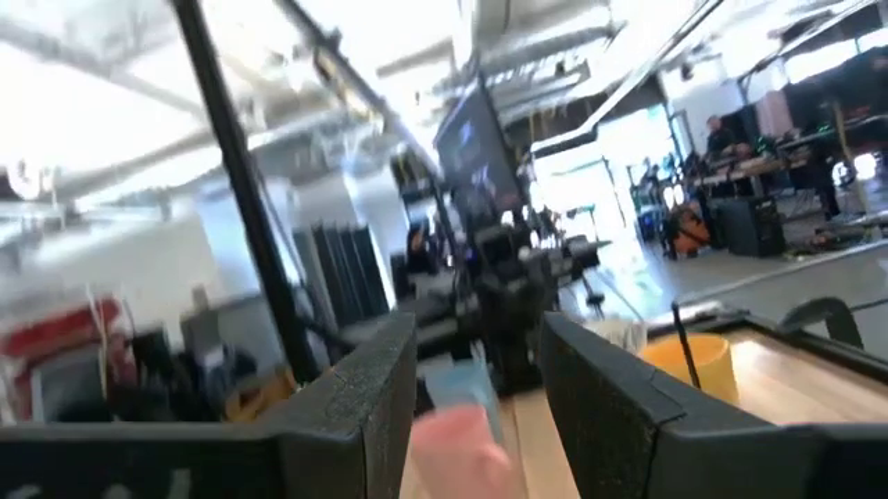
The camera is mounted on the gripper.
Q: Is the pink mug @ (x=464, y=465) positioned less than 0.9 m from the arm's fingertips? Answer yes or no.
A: yes
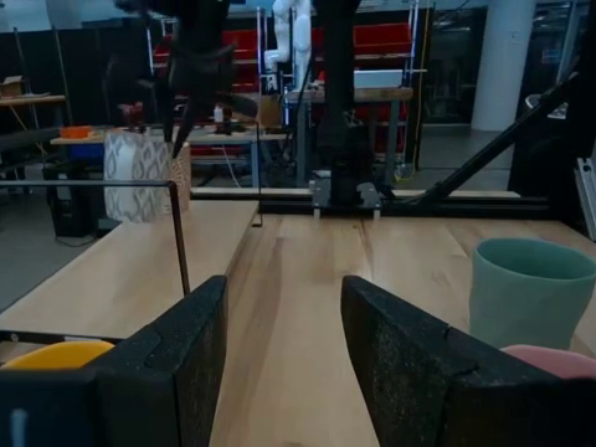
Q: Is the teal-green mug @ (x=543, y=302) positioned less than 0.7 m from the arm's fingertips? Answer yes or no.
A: yes
